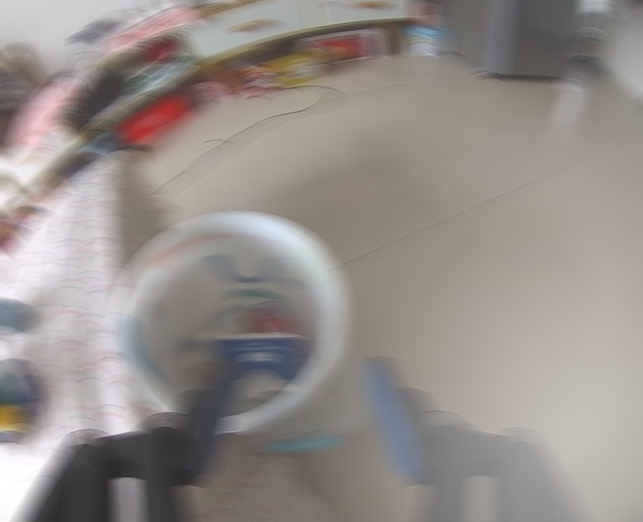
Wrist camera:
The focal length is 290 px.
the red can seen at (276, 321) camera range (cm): 33.4
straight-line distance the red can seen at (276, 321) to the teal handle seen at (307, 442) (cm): 15.4
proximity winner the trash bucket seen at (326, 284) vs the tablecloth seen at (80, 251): trash bucket
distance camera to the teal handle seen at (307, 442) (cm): 30.1
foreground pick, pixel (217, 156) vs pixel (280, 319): pixel (280, 319)
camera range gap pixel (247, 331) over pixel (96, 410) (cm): 18.1
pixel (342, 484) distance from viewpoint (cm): 36.5
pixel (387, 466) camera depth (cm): 37.3
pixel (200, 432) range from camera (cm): 6.5
